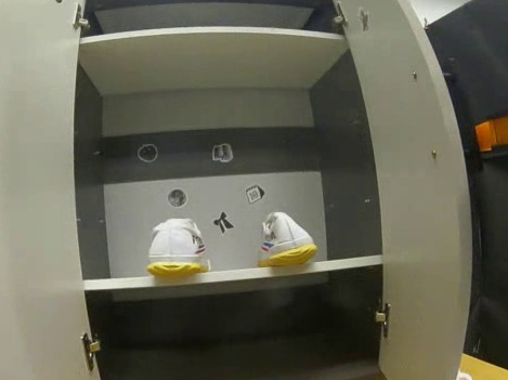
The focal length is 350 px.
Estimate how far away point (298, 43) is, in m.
0.51
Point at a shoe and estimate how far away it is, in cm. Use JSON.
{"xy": [177, 239], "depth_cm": 44.5}
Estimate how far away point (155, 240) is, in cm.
45.1
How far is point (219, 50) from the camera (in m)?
0.54
